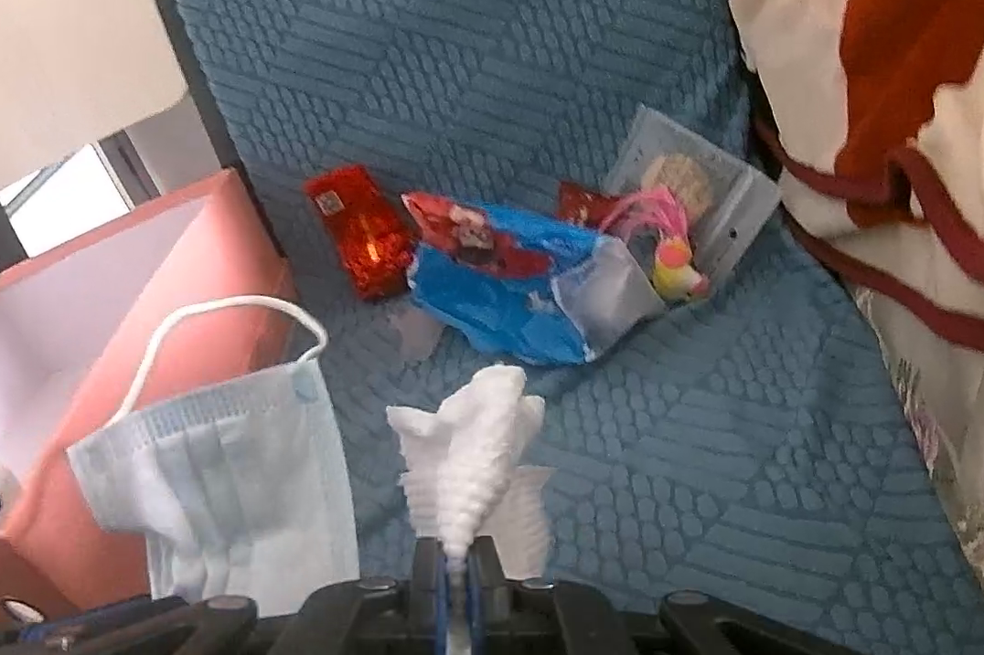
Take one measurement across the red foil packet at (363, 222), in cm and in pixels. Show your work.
True size ≈ 9.9 cm
Edges: (336, 170), (400, 293)
Apparent size = √((400 − 336)² + (293 − 170)²) = 139 px
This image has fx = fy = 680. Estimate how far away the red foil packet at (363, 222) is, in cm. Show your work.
Depth = focal length × true size / apparent size = 680 × 9.9 / 139 = 48.4 cm
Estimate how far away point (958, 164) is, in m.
0.16
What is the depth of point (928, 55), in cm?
18.7
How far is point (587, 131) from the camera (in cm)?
41.4
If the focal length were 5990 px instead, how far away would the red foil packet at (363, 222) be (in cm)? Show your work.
Depth = focal length × true size / apparent size = 5990 × 9.9 / 139 = 426.6 cm
